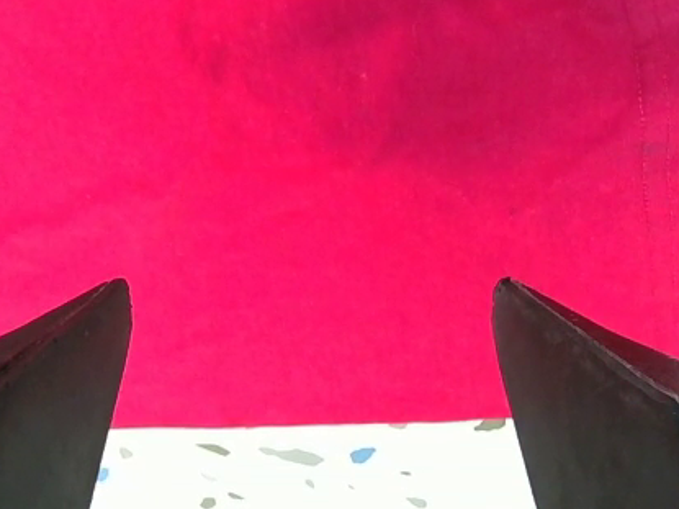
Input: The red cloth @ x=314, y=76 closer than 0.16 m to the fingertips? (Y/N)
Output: Y
